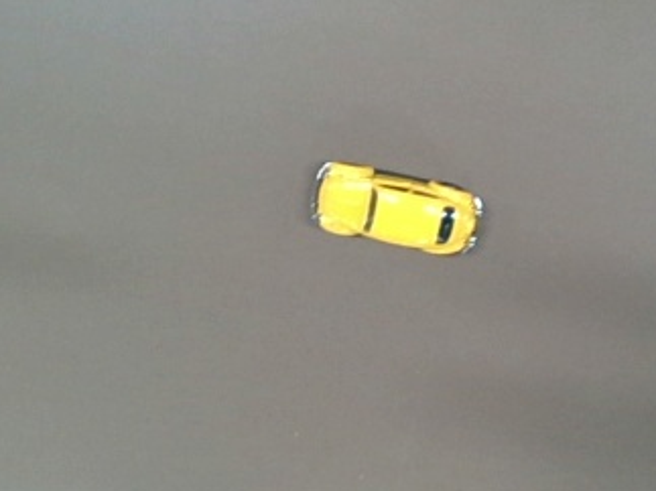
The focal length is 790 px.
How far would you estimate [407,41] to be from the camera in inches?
20.13

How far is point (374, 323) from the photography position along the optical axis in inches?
21.98

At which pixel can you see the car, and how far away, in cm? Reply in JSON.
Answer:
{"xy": [399, 212], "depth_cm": 50.5}

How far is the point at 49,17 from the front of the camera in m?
0.539

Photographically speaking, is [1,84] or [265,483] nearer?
[1,84]

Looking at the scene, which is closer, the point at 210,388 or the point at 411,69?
the point at 411,69

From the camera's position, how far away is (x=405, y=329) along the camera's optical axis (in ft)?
1.825

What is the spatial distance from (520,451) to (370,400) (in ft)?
0.384

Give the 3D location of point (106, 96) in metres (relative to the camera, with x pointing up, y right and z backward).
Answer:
(0.100, -0.146, -0.546)

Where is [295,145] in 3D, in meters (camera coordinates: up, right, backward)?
(0.068, -0.020, -0.537)

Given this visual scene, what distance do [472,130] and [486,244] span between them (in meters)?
0.079

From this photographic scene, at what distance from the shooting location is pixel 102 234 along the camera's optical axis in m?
0.569

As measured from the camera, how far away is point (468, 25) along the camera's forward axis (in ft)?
1.653

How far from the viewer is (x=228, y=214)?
554 mm

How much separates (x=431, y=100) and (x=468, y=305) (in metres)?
0.144

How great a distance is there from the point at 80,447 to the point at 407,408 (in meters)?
0.246

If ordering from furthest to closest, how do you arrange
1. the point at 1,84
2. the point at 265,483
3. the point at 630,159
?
the point at 265,483, the point at 1,84, the point at 630,159

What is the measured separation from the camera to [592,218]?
0.520 meters
